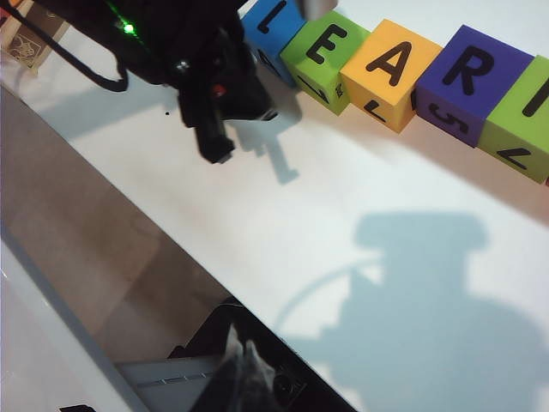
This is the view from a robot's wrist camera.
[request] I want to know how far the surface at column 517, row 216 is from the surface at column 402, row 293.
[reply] 9.4 cm.
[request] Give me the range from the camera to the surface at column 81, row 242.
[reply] 153.6 cm.
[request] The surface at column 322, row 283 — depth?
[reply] 30.7 cm.
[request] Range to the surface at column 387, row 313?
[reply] 28.6 cm.
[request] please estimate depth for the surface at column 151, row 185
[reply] 38.4 cm.
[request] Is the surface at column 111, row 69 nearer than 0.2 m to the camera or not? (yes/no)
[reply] No.
